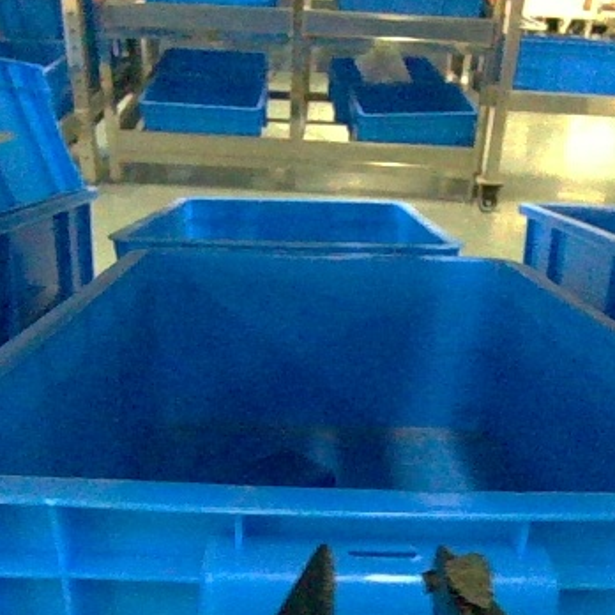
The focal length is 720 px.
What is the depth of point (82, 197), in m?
0.919
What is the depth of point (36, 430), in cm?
32.8
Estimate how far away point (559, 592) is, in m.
0.220
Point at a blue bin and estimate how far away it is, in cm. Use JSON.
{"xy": [200, 221], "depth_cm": 100.1}
